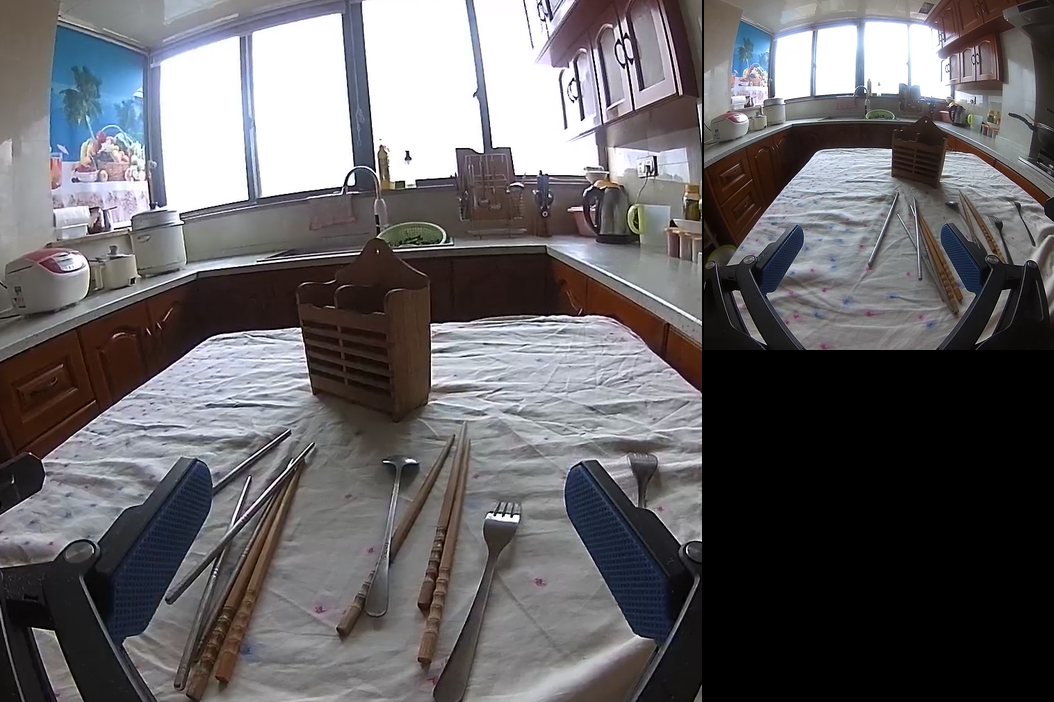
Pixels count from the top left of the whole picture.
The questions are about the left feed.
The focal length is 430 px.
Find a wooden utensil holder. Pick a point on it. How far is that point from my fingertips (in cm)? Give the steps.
Where the fingertips would meet: at (389, 456), depth ≈ 12.9 cm
Wooden utensil holder: at (367, 340), depth ≈ 44.6 cm
Ahead = object depth − fingertip depth = 44.6 − 12.9 = 31.7 cm
Right of the fingertips ≈ -2.1 cm
Down from the fingertips ≈ -3.3 cm
Straight-line distance = √(ahead² + right² + down²) = √(31.7² + (-2.1)² + (-3.3)²) = 31.9 cm
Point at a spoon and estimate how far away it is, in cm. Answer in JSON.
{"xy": [393, 531], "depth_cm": 28.6}
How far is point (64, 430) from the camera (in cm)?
95.3
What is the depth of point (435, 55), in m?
1.968
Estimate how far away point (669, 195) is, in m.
1.359
